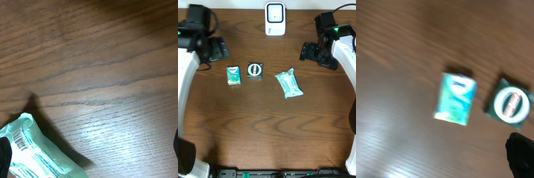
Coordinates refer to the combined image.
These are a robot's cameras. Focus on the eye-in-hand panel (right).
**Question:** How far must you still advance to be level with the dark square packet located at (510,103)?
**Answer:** 16.9 centimetres.

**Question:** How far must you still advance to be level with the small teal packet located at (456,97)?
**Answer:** 16.7 centimetres.

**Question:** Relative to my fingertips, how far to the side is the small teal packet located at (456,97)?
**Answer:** 5.6 centimetres to the right.

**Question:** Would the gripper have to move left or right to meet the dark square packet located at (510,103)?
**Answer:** Right.

